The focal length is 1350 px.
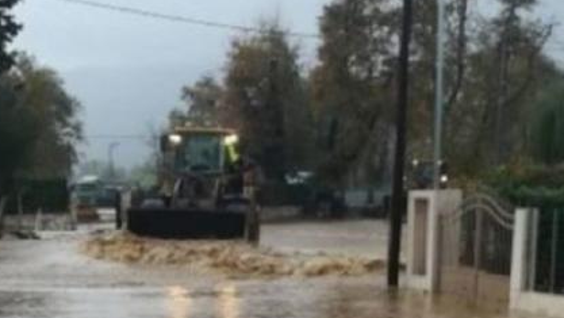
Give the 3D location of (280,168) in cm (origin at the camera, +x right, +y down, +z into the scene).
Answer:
(-7, 51, 7313)

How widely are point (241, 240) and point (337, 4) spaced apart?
31.6 metres

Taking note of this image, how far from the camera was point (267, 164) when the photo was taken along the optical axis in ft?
239

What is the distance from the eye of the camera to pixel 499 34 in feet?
206

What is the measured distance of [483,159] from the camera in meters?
61.7

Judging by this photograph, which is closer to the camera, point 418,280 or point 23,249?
point 418,280

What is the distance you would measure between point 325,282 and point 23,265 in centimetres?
959

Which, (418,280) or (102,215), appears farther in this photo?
(102,215)

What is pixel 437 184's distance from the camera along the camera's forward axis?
91.1 feet

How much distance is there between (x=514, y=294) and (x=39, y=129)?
1863 inches

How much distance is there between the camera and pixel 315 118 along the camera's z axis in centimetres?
7203

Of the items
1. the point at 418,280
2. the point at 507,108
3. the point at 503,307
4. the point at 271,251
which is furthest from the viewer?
the point at 507,108

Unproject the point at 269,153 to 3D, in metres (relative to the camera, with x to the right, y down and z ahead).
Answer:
(-0.66, -0.29, 72.91)

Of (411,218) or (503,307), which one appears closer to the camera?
(503,307)

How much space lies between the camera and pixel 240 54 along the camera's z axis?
7222 cm

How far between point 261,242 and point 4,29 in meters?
32.0

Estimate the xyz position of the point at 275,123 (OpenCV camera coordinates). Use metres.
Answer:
(-0.36, -1.89, 72.54)

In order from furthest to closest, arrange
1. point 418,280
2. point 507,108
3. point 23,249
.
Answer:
point 507,108, point 23,249, point 418,280

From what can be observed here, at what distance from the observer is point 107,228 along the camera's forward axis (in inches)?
2422

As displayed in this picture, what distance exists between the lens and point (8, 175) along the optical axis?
197 feet

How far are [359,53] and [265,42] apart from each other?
7.81m

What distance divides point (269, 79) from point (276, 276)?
4170 centimetres

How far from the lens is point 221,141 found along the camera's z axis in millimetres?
42696
